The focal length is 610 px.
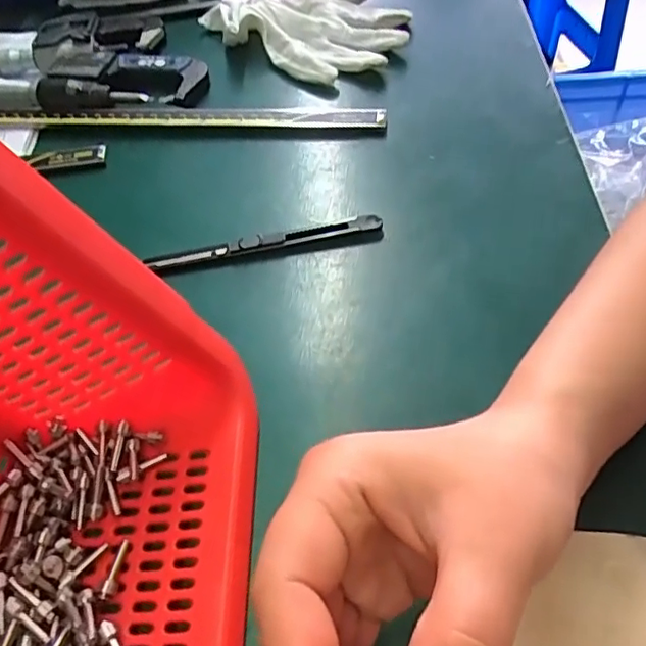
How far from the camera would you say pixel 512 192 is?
1.113 feet

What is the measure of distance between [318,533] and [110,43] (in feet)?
1.346

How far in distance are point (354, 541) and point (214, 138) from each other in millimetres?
304

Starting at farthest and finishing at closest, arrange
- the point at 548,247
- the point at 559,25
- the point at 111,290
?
the point at 559,25 → the point at 548,247 → the point at 111,290

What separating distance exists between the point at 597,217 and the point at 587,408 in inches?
6.62

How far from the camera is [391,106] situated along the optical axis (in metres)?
0.404

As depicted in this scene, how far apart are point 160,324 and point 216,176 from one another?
0.179 meters

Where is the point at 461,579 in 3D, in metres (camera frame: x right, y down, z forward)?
(0.033, 0.060, 0.143)

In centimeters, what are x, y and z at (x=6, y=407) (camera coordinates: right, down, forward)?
(-13.5, 3.6, 25.9)

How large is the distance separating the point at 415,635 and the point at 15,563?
0.176 m

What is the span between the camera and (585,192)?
0.341 metres

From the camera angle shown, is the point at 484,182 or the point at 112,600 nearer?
the point at 112,600

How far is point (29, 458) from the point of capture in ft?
0.856

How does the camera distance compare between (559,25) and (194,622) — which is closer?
(194,622)

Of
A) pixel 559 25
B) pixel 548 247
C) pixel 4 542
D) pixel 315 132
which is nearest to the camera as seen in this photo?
pixel 4 542

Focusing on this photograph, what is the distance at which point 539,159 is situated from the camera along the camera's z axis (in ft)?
1.178

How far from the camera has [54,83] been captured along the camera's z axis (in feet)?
1.339

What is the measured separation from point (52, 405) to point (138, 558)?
0.250ft

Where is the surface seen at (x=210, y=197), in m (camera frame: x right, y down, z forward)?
(-0.072, -0.080, 0.386)

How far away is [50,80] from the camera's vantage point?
0.410 meters

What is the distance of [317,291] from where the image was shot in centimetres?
33.1

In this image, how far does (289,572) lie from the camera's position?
0.151 metres

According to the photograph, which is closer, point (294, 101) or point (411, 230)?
point (411, 230)
